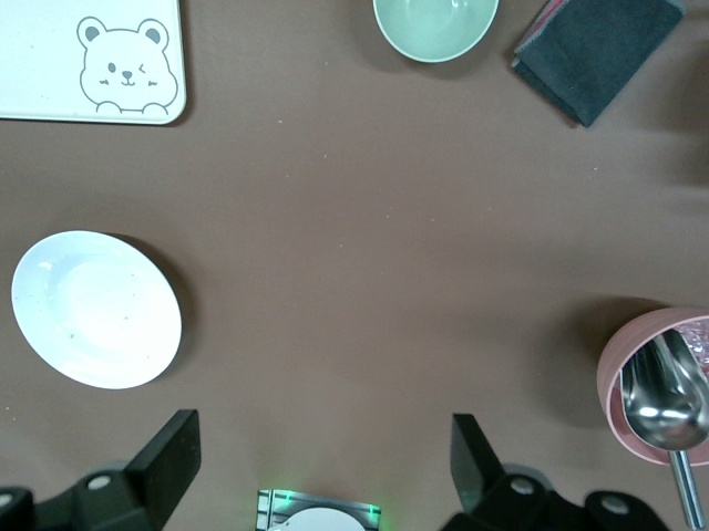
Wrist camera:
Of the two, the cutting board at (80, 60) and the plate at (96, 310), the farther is the plate.
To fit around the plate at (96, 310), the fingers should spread 22.4 centimeters.
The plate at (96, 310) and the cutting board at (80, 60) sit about 31.4 centimeters from each other.
